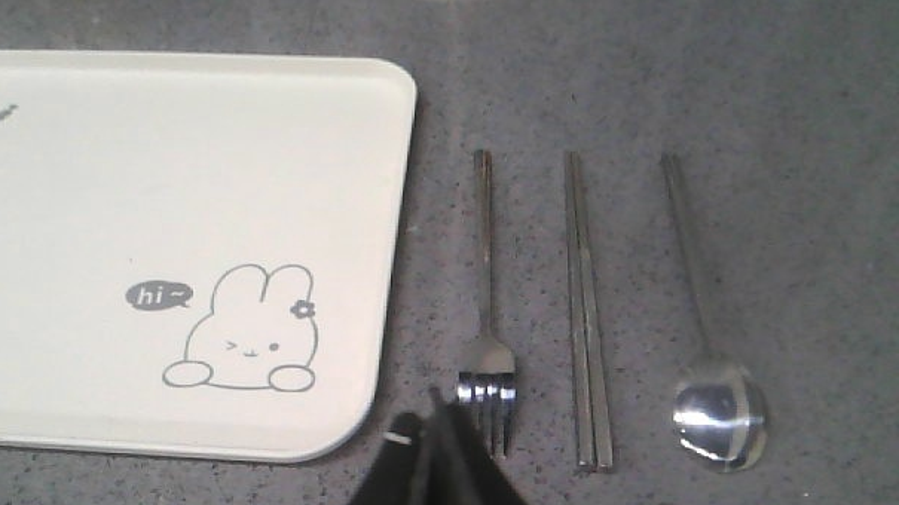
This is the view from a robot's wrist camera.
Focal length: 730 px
Starting from the centre of the picture, which direction leads toward the white plate at column 174, row 222, left or right? -> left
Suppose the white plate at column 174, row 222 gets bumped leftward in the photo. Does that move it toward the centre? -> no
